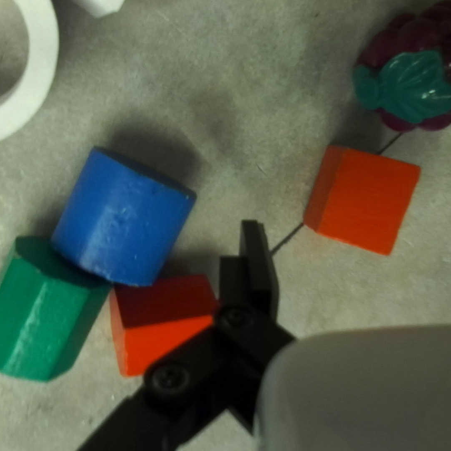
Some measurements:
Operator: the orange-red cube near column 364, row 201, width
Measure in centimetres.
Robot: 4.0
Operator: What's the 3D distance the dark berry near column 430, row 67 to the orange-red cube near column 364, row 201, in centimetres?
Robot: 5.5
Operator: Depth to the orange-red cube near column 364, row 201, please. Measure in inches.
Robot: 7.4
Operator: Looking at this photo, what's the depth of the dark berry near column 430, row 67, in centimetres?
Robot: 16.3
